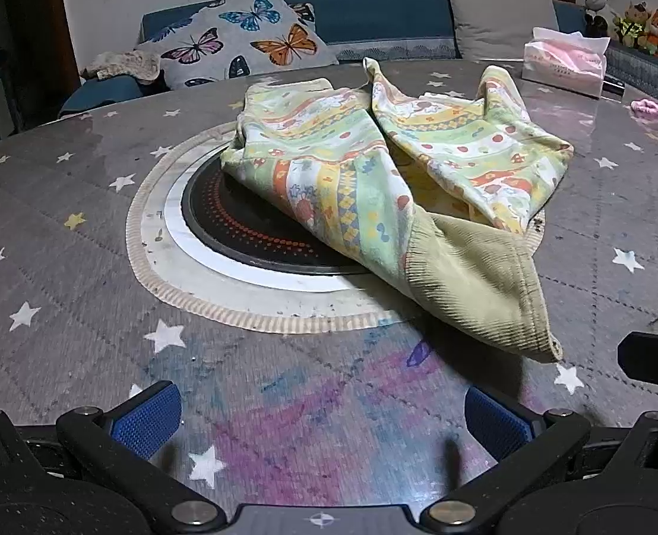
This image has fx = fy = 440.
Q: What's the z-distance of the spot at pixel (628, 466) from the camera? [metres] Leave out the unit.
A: 0.062
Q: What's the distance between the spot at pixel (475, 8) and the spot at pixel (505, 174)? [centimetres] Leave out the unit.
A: 187.1
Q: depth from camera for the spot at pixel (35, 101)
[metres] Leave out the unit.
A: 2.877
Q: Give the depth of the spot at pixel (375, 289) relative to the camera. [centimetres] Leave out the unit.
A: 23.4
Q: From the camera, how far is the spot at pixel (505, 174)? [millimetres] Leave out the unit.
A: 302
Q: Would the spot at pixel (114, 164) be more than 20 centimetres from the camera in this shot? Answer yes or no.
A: yes
